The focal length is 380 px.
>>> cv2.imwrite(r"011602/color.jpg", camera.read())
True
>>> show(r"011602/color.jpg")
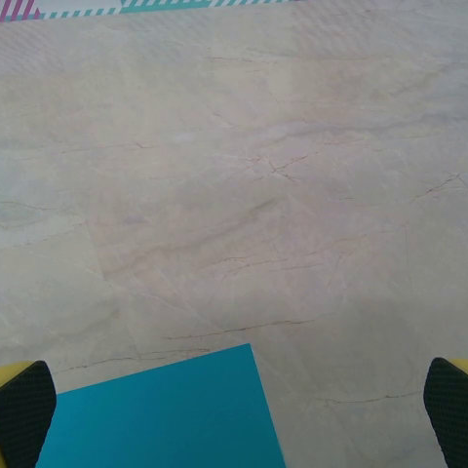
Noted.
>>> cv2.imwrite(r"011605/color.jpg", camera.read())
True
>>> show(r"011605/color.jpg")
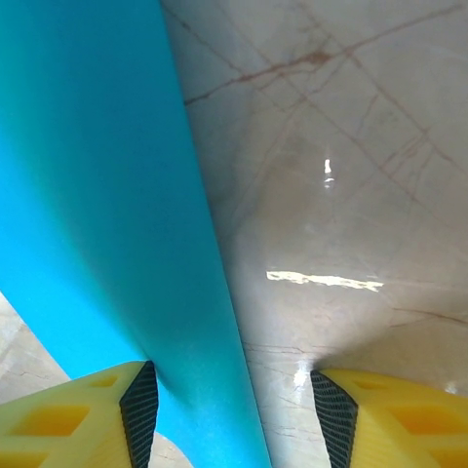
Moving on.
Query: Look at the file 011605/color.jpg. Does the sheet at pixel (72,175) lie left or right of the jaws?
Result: The answer is left.
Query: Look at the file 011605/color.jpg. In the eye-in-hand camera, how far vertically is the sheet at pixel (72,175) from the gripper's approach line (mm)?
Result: A correction of 53 mm up.
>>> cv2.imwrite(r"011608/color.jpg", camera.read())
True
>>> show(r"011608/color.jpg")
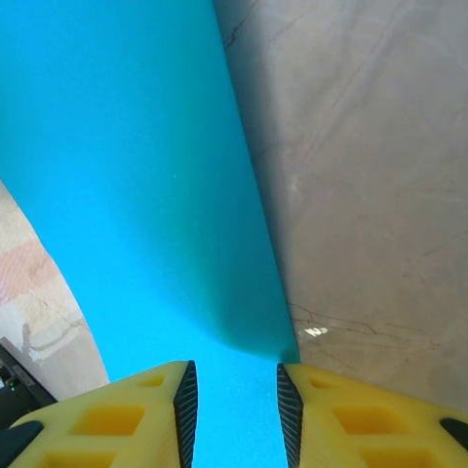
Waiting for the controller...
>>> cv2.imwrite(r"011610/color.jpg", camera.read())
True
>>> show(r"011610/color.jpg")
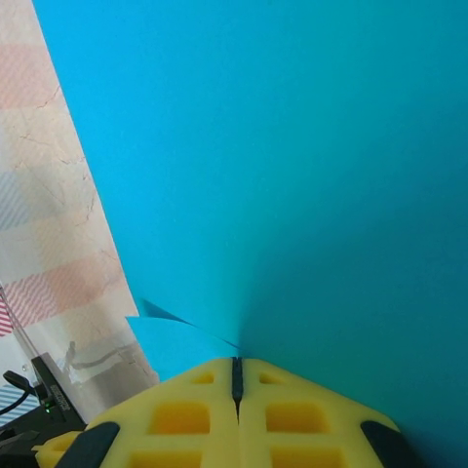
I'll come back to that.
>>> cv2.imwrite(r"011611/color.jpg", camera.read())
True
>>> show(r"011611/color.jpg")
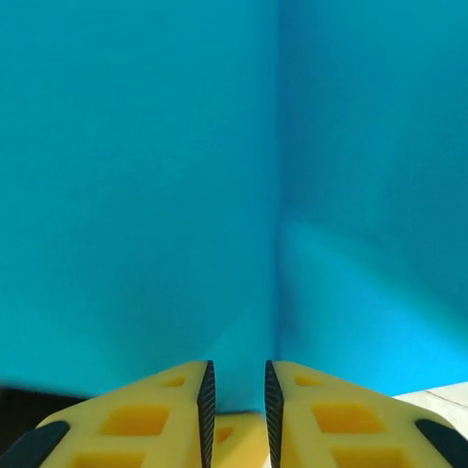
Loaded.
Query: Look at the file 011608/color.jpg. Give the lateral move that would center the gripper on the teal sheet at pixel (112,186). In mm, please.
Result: It's 34 mm to the left.
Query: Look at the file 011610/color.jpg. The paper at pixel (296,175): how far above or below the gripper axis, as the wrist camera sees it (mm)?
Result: About 53 mm up.
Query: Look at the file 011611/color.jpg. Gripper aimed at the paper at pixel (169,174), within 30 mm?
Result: No.
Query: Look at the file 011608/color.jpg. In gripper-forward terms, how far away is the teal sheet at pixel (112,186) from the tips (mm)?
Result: 29 mm or so.
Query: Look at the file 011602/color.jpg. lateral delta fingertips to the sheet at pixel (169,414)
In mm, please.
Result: About 26 mm to the left.
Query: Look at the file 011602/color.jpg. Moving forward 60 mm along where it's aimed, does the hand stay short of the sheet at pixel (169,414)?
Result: No.
